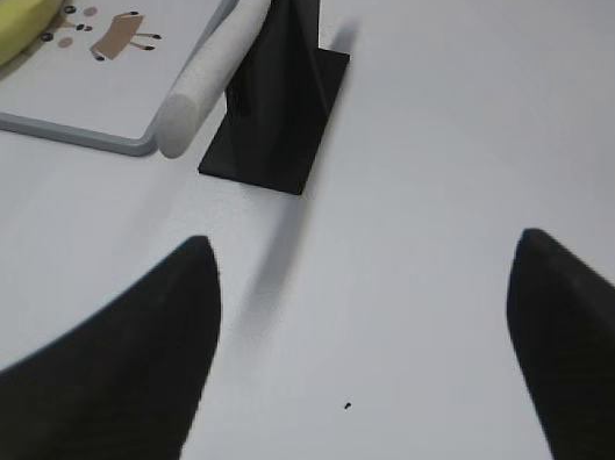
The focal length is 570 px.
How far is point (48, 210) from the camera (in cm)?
38.3
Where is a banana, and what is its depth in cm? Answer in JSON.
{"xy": [31, 1], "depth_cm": 46.2}
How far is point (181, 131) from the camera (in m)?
0.262
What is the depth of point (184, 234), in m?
0.383
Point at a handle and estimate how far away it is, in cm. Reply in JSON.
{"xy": [205, 77], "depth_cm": 27.4}
